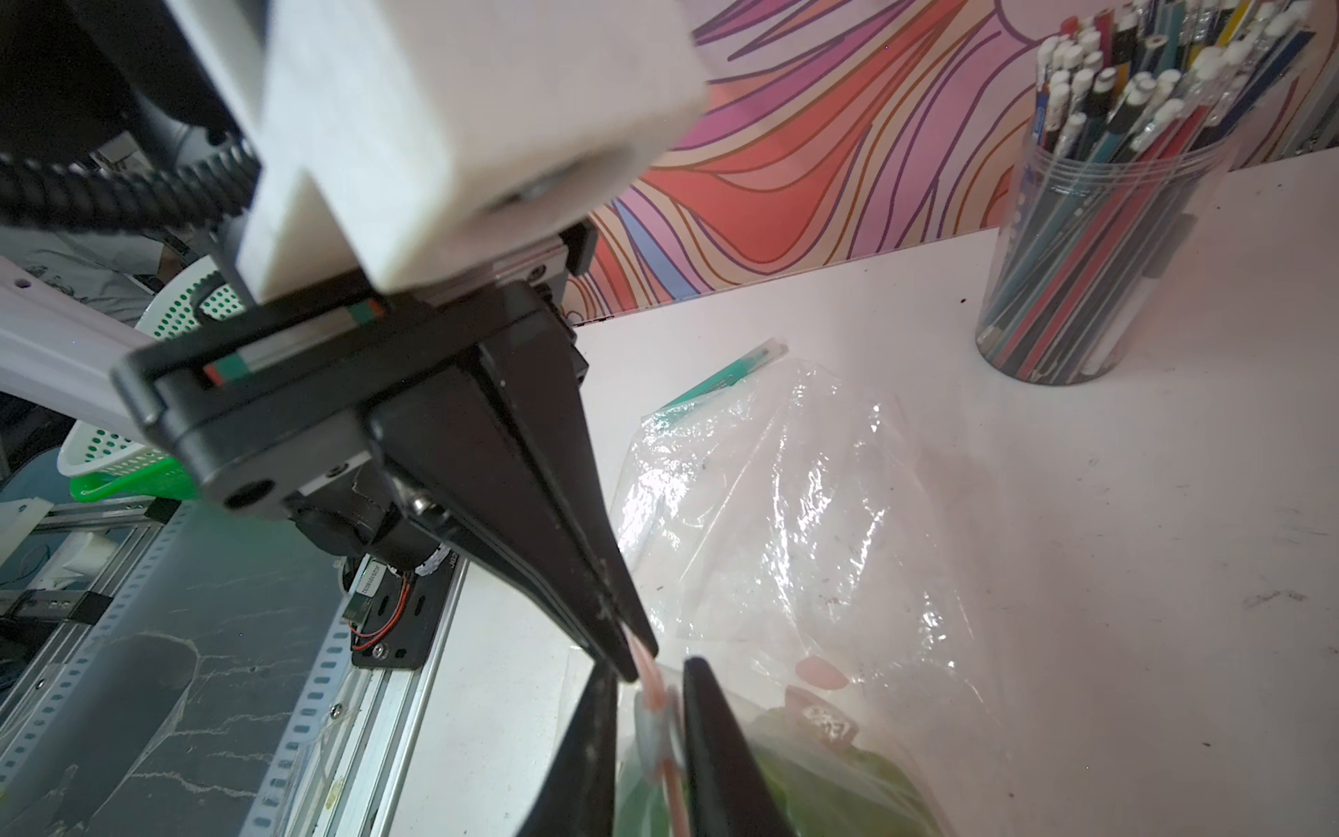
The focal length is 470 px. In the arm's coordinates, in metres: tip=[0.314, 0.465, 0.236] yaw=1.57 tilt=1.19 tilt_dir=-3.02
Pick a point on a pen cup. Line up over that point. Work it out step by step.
Pen cup: pixel (1095, 231)
Going straight down, the gripper lands at: (654, 688)
Error right in the image ≈ 0.223 m
Error up in the image ≈ 0.214 m
Image right, in the arm's axes = (cos(yaw), sin(yaw)) = (cos(1.57), sin(1.57)) = (0.001, 1.000)
Image up, in the arm's axes = (-sin(yaw), cos(yaw)) = (-1.000, 0.001)
Move = error right · image right + error up · image up = 0.223 · (0.001, 1.000) + 0.214 · (-1.000, 0.001) = (-0.214, 0.223) m
New position = tip + move = (0.314, 0.465) + (-0.214, 0.223) = (0.100, 0.688) m
Length of the move = √((-0.214)² + 0.223²) = 0.309 m
Already lined up (within 0.02 m)? 0.309 ≥ 0.02, so no
